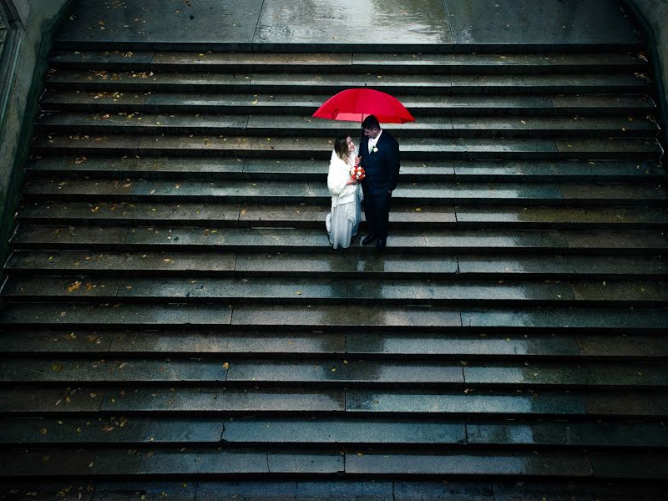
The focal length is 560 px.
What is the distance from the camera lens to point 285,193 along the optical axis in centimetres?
889

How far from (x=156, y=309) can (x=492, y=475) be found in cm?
514

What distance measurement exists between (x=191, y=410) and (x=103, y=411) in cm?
119

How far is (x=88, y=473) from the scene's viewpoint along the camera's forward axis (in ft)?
23.6

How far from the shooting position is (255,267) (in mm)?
8369

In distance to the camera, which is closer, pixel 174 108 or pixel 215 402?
pixel 215 402

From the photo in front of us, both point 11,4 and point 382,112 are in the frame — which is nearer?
point 382,112

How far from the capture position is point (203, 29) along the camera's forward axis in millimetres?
10505

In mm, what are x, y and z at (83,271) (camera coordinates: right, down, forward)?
(-3735, 318, 8406)

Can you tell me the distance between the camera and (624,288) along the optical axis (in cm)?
810

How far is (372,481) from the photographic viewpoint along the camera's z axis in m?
7.18

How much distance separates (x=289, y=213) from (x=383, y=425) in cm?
349

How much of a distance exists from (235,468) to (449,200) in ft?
16.4

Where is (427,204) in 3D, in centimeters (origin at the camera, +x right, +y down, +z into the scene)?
(148, -74, 888)

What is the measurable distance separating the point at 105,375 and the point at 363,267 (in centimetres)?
393

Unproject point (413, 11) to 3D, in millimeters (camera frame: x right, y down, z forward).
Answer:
(1566, -4698, 10955)

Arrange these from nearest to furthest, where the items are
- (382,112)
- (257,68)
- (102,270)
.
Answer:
(382,112), (102,270), (257,68)

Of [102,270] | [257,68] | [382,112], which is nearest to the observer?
[382,112]

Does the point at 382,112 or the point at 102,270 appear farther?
the point at 102,270

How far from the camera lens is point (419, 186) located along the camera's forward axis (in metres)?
9.00

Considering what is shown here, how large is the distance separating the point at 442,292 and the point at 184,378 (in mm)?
3856

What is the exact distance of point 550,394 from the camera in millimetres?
7522

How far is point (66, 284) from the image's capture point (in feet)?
27.5
